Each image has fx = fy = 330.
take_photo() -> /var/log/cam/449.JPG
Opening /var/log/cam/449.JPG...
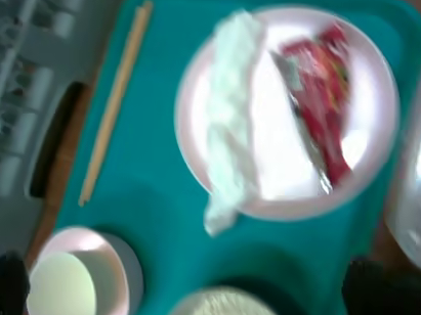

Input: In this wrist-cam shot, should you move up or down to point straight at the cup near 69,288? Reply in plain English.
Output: To line up on the cup near 69,288, the camera view shows the gripper should go down.
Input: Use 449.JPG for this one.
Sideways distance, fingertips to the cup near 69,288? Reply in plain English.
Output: In the left-right direction, the cup near 69,288 is displaced from the claw by 96 mm left.
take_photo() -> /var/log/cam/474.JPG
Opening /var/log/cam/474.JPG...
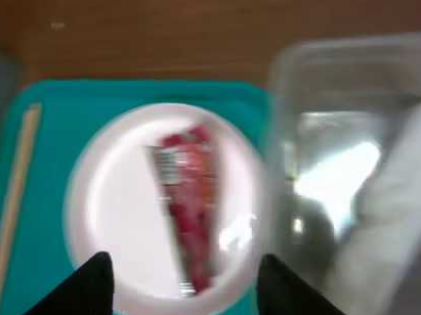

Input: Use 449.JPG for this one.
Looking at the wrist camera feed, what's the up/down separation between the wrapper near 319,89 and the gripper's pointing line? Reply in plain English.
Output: Aligning the fingers with the wrapper near 319,89, as seen in the wrist camera, takes a vertical move of 2 mm up.
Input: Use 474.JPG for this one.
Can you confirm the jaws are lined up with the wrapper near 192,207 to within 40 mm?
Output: no
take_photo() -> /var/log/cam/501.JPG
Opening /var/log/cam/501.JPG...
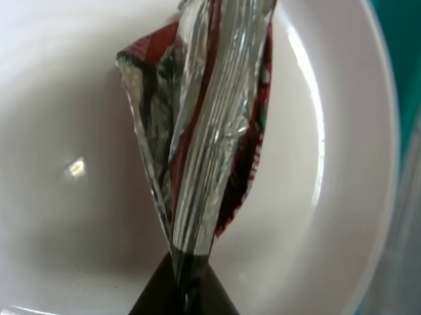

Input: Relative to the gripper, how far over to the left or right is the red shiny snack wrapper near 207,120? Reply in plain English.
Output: The off-center distance of the red shiny snack wrapper near 207,120 from the gripper centerline is 6 mm right.
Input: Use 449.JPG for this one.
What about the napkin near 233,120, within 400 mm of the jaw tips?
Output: yes
